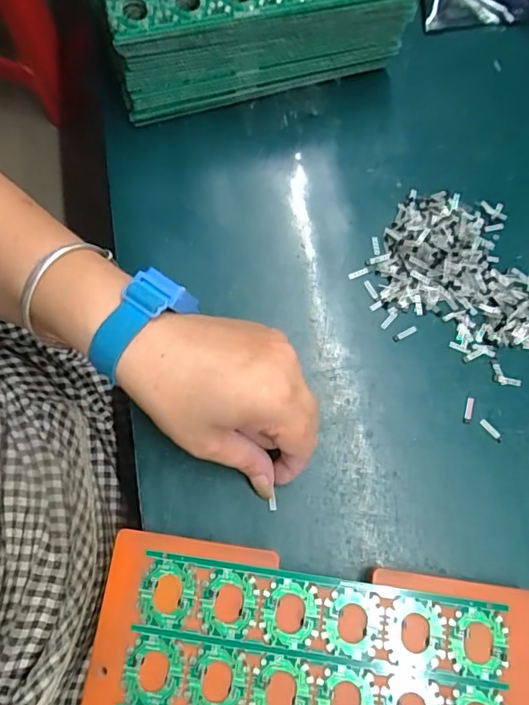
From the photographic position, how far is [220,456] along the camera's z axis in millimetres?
256

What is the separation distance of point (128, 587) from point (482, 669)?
0.20m

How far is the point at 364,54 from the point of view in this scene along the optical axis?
40.5 cm

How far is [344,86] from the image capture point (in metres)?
0.42

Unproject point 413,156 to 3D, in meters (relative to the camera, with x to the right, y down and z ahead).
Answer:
(0.113, -0.145, 0.395)

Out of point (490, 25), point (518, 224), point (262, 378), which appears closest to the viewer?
point (262, 378)

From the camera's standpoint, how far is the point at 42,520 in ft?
0.96

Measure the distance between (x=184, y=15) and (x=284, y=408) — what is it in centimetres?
27.0

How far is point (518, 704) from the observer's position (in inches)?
9.21

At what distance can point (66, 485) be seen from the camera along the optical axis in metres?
0.32

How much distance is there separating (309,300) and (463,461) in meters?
0.15

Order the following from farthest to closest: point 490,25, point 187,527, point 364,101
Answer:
point 490,25
point 364,101
point 187,527

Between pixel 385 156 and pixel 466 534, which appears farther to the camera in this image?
pixel 385 156

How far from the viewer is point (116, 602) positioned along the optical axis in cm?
24.5

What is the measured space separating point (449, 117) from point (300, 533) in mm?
346

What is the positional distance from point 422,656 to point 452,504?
0.09 metres

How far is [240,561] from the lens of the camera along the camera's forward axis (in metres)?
0.26

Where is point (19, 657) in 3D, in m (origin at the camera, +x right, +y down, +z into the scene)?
(-0.154, 0.193, 0.271)

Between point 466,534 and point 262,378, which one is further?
point 466,534

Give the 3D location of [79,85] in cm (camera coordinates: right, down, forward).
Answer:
(-46.0, -64.2, 126.7)

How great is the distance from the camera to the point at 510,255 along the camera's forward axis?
36.1cm

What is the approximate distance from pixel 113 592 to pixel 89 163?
137.6cm

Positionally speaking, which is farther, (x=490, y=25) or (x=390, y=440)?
(x=490, y=25)
